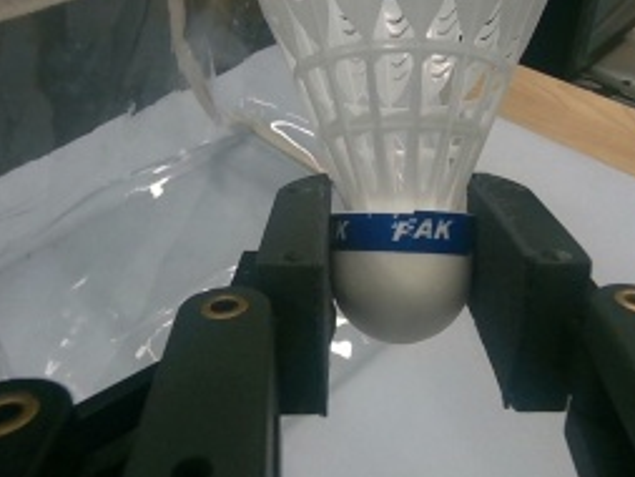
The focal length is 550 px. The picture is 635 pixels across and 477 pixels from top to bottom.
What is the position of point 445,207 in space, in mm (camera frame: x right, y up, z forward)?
(24, 6, 99)

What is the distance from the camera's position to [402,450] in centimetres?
23.2

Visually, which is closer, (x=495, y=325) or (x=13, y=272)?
(x=495, y=325)

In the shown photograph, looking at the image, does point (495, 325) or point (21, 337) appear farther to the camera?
point (21, 337)

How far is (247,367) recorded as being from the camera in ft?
0.20

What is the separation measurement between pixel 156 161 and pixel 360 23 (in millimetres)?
328

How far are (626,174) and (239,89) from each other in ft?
0.83

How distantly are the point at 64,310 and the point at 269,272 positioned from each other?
268 mm

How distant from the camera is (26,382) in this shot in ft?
0.21

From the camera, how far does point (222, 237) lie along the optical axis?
0.33 metres

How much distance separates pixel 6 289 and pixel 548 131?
0.38 meters

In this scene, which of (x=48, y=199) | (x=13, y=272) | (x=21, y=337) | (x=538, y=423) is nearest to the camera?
(x=538, y=423)

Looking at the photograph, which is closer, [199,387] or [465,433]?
[199,387]

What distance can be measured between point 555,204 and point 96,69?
11.05 inches

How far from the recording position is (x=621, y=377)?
6.1 centimetres

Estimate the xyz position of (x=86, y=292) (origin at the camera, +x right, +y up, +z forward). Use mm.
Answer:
(-128, -30, 315)

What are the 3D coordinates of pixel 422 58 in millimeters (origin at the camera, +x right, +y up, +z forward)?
(18, 30, 89)

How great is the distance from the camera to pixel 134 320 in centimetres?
29.7

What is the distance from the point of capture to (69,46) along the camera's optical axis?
11.87 inches

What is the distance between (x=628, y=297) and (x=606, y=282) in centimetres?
23.2

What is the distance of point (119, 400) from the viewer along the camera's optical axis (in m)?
0.07

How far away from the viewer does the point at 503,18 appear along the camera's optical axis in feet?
0.28

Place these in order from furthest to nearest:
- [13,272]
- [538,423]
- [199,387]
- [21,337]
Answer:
[13,272] → [21,337] → [538,423] → [199,387]
